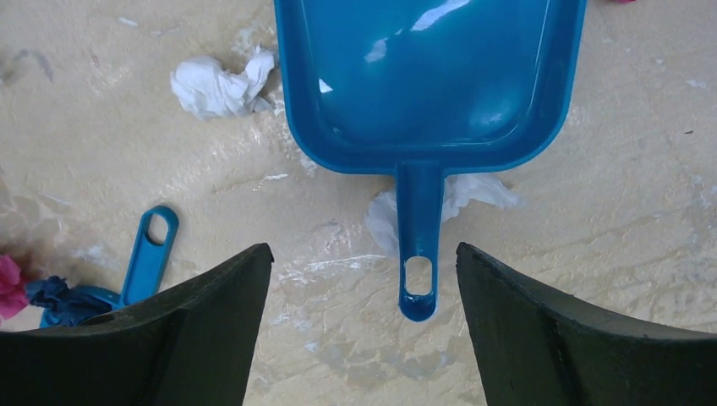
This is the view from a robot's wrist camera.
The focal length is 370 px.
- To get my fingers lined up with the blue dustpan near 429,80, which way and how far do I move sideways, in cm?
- right 3.1 centimeters
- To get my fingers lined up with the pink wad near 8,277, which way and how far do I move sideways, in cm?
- left 20.4 centimeters
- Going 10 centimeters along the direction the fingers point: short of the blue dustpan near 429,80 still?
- no
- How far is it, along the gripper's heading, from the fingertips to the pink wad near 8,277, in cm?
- approximately 3.3 centimeters
